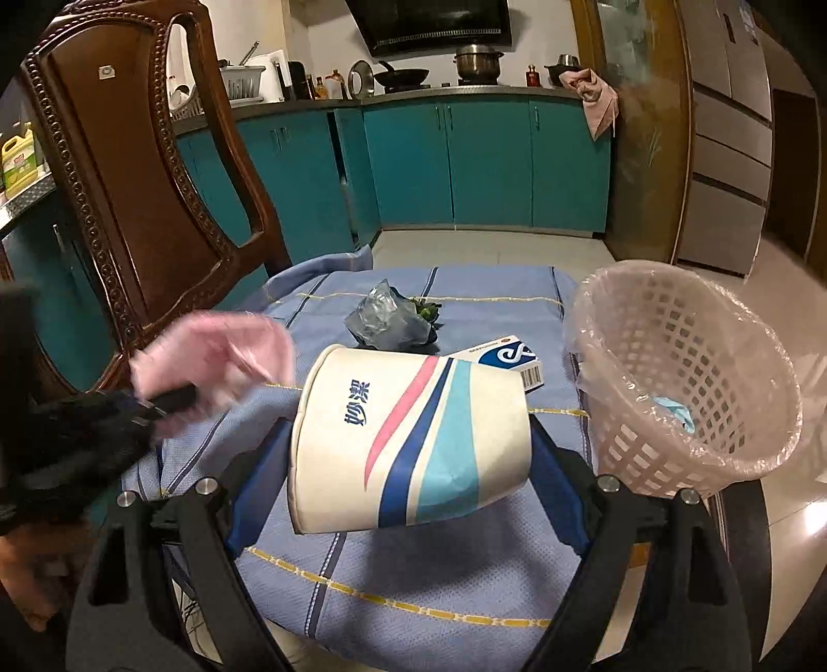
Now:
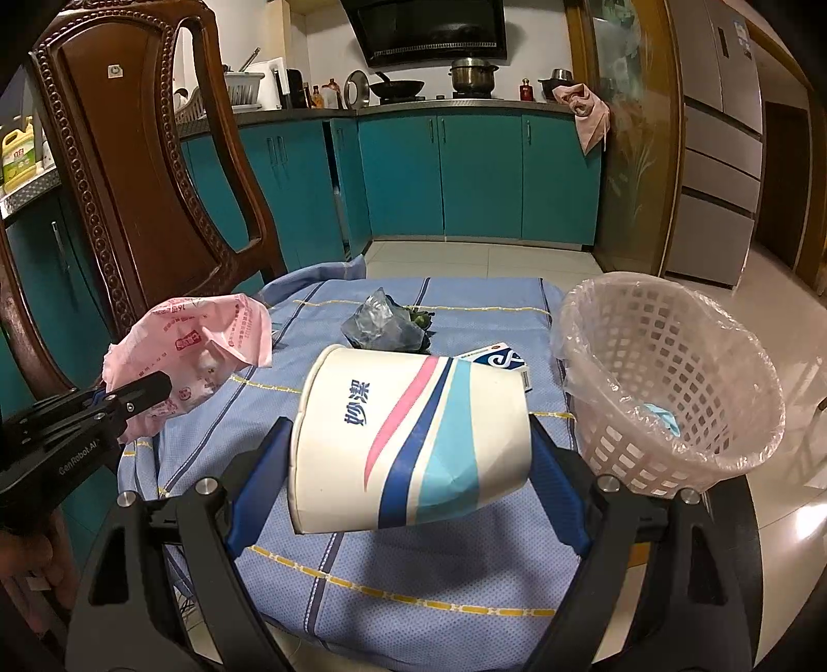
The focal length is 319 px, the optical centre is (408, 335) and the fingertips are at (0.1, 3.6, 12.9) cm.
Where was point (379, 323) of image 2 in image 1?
[383, 317]
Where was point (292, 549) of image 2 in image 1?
[294, 550]
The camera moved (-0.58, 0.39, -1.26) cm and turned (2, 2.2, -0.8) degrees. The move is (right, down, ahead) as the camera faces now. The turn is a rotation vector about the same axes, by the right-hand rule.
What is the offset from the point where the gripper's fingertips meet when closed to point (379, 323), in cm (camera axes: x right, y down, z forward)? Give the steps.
Match in image 1: (383, 317)
Lens distortion: small
Without the rotation = (383, 317) rotated by (-2, -2.2, 0.8) degrees = (371, 328)
Shift in x = 371 - 379 = -8 px, too small to triangulate
Depth: about 29.4 cm
Right of the camera = (x - centre x) * depth / focal length = (379 - 408) * 29.4 / 319 = -2.7 cm
Down from the camera = (y - centre y) * depth / focal length = (323 - 335) * 29.4 / 319 = -1.1 cm
Offset = (right, down, depth) - fingertips = (-2.7, -1.1, 29.4) - (0.1, 3.6, 12.9) = (-2.8, -4.7, 16.5) cm
Would the fingertips close on that exact spot? no
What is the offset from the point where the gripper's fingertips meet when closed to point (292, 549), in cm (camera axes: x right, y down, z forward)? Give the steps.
Match in image 1: (294, 550)
Lens distortion: too large to triangulate
Depth: about 17.0 cm
Right of the camera: about -7.9 cm
Down from the camera: about 14.5 cm
Offset = (right, down, depth) - fingertips = (-7.9, 14.5, 17.0) - (0.1, 3.6, 12.9) = (-8.0, 10.9, 4.1) cm
Would the fingertips close on that exact spot? no
